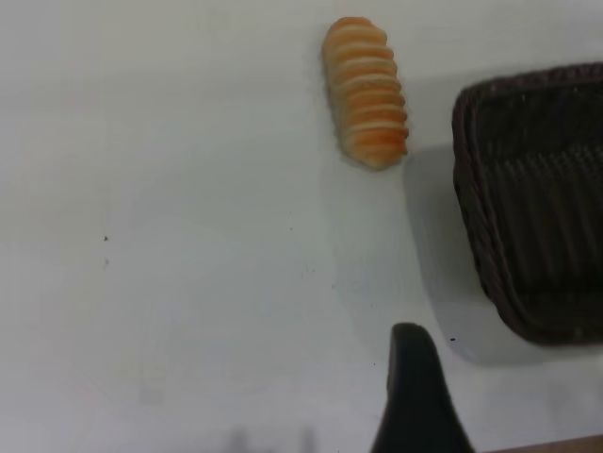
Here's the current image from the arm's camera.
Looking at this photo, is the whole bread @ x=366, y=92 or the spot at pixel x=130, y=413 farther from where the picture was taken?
whole bread @ x=366, y=92

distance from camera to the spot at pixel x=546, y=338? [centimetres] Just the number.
38.5

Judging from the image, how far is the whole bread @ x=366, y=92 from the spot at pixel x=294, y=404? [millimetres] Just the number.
267

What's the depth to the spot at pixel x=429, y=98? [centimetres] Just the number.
55.0

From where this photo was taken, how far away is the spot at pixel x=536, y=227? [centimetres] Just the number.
49.6

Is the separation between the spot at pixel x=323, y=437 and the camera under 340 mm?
No.

